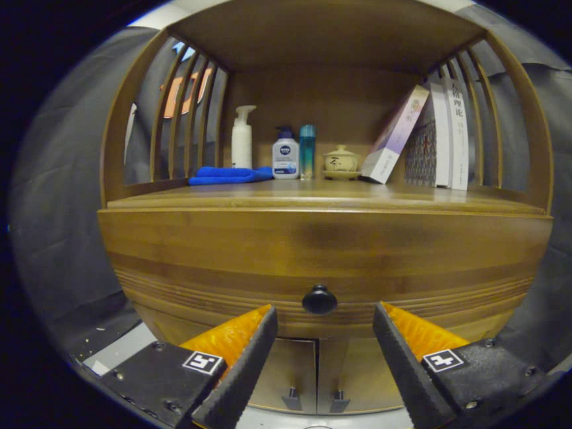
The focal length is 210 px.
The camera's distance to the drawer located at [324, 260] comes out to 14cm.
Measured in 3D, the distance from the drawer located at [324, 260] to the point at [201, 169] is 31cm.
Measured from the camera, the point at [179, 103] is 28cm away.
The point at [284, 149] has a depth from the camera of 42cm.
